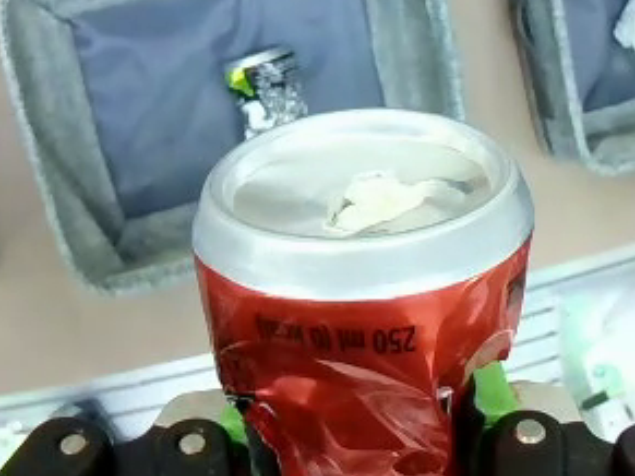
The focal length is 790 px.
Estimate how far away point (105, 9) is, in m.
0.55
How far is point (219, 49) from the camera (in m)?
0.57
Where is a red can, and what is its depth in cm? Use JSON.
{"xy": [361, 234], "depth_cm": 11.2}
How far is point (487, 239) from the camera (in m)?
0.11
